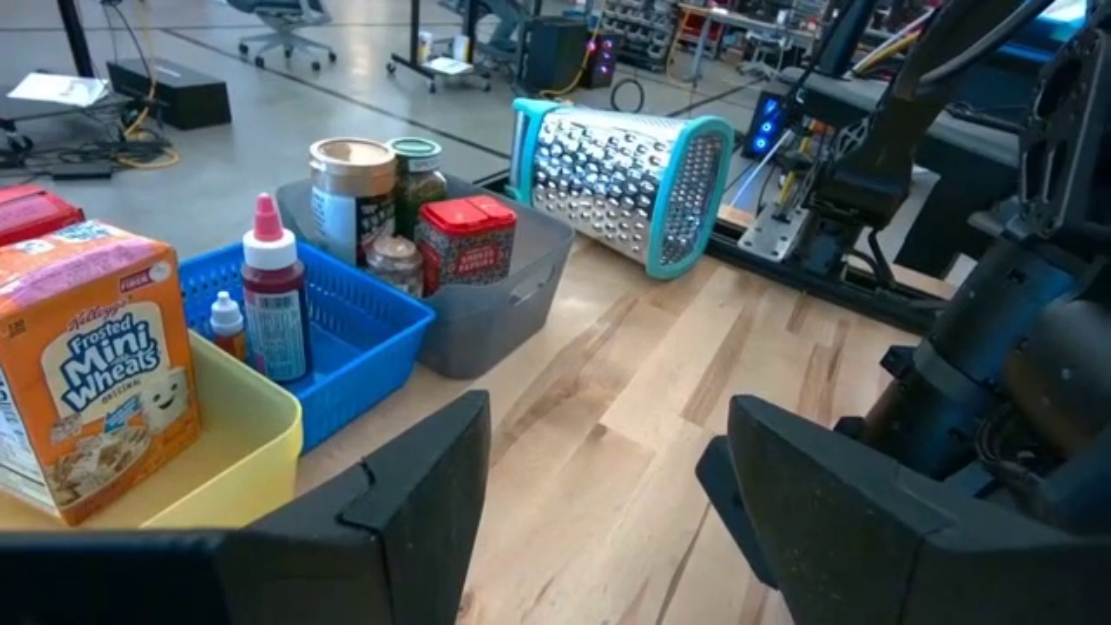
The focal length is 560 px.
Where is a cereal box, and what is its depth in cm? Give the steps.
Pixel: (98, 400)
Edges: (99, 223), (99, 507)
Size in pixels = 507 - 223 = 284 px
Actual size ≈ 13.3 cm
Distance from the camera = focal length × actual size / size in pixels = 560 × 13.3 / 284 = 26.2 cm
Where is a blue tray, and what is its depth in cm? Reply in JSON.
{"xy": [368, 322], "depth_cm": 38.2}
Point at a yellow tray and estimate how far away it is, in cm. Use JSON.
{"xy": [221, 485], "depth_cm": 22.3}
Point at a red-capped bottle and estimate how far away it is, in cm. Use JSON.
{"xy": [275, 302], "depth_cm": 32.5}
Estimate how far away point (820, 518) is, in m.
0.076
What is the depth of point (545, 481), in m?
0.332
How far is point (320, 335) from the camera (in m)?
0.401
